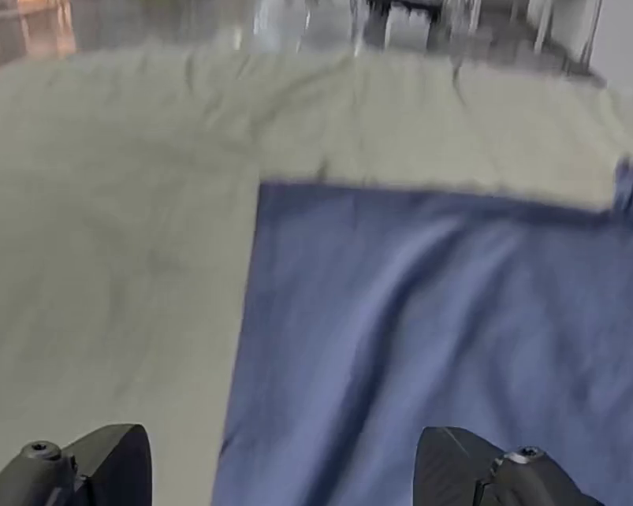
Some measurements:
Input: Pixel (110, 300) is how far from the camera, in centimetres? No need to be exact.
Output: 31 cm
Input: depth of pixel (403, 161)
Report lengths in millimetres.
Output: 508 mm
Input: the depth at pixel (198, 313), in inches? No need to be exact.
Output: 12 in
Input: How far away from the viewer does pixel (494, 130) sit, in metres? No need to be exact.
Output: 0.61 m
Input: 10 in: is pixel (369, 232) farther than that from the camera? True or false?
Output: true
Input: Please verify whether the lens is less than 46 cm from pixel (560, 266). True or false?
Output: true
